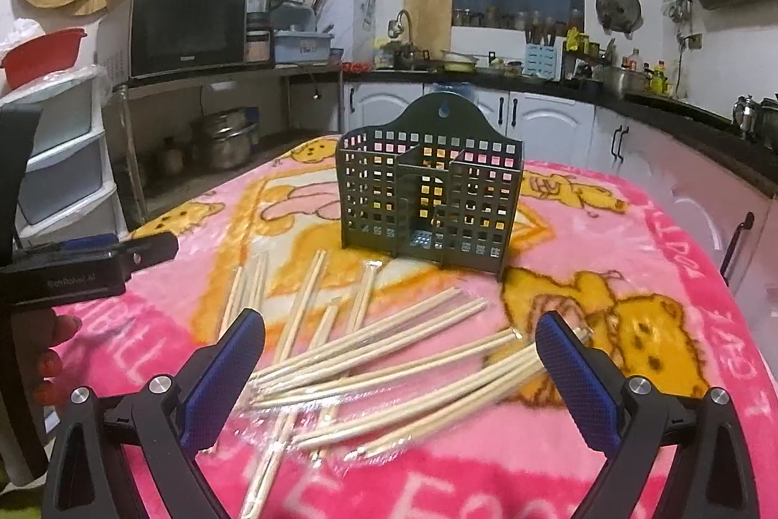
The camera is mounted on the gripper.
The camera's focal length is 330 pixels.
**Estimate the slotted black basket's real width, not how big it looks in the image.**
Just about 17.5 centimetres.

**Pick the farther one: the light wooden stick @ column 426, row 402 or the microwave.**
The microwave, by depth.

